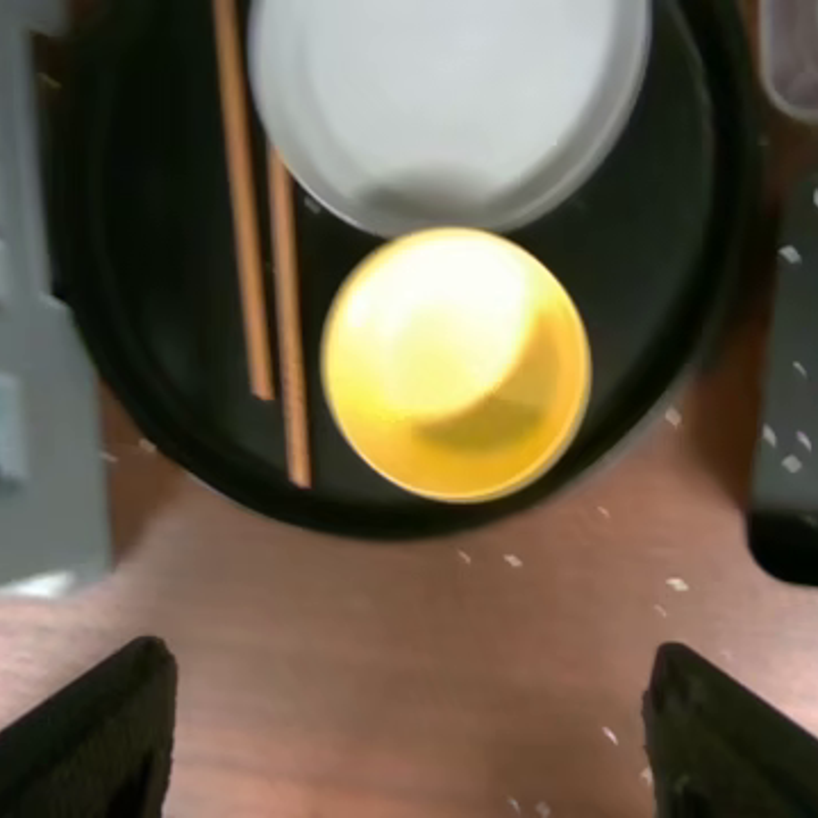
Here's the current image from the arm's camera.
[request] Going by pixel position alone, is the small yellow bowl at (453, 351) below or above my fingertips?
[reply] The small yellow bowl at (453, 351) appears above the fingertips in the image.
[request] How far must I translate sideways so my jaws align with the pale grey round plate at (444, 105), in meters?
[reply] 0.017 meters to the right.
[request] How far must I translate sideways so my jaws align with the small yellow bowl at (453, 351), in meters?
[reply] 0.023 meters to the right.
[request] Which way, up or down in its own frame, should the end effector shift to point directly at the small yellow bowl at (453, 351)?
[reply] Go down.
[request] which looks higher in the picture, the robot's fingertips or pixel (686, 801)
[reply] In the picture, the robot's fingertips appear higher than pixel (686, 801).
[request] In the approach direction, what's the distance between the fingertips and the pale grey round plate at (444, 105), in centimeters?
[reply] 32.0 centimeters or so.
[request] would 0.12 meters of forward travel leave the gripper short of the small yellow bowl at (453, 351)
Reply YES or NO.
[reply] YES
